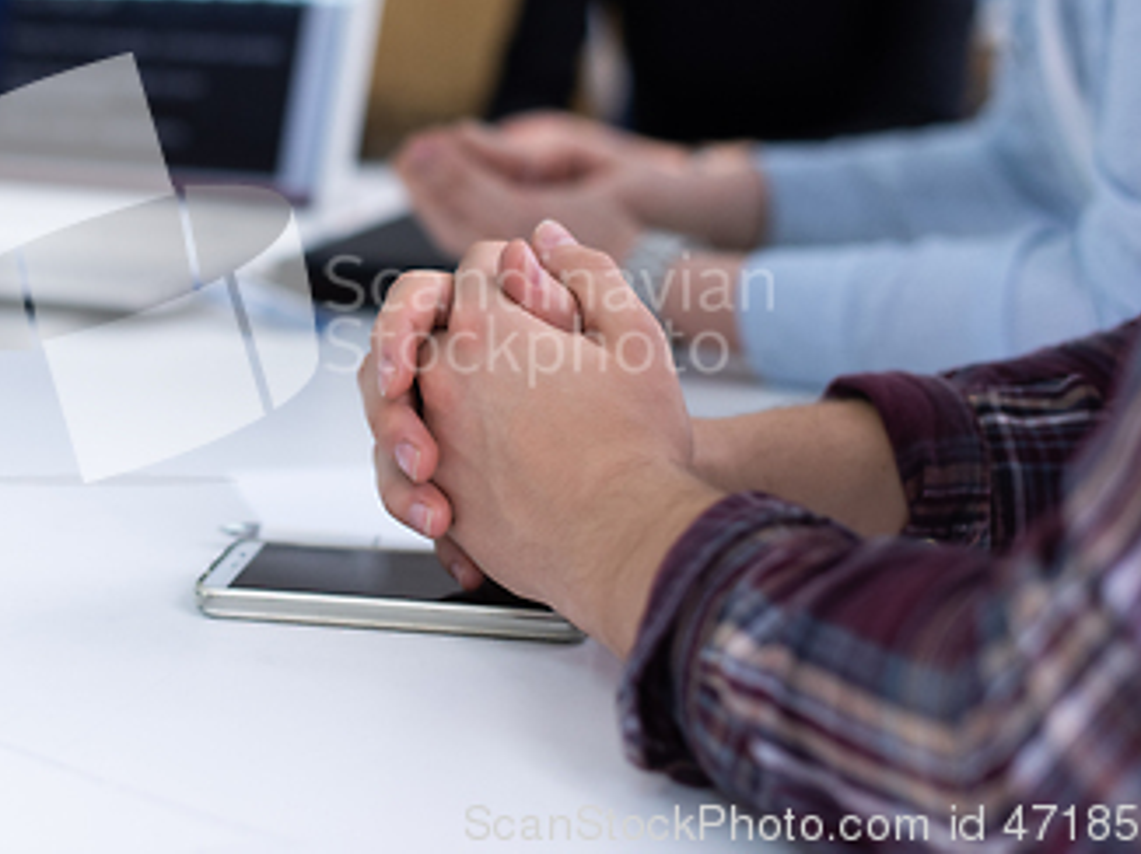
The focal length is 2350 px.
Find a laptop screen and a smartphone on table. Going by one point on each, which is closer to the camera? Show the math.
Laptop screen: at (141, 1), depth ≈ 130.1 cm
Smartphone on table: at (369, 593), depth ≈ 78.6 cm
Comparison: 78.6 < 130.1
Answer: smartphone on table
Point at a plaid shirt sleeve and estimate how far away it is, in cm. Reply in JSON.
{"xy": [992, 435], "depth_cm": 80.5}
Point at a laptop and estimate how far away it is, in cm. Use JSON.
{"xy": [29, 15], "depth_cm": 132.4}
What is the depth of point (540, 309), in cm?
79.9
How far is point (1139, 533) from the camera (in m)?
0.600
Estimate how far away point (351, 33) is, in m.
1.278
